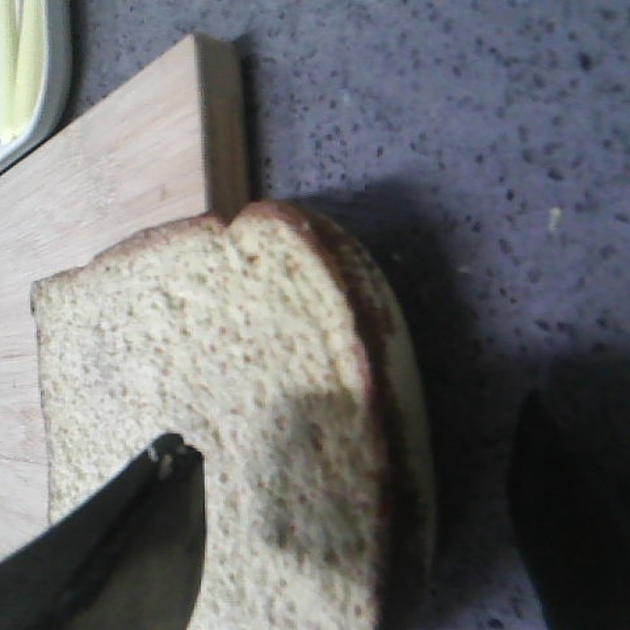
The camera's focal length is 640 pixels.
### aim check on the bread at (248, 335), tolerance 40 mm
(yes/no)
Yes.

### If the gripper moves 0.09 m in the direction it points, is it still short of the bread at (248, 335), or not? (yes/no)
No.

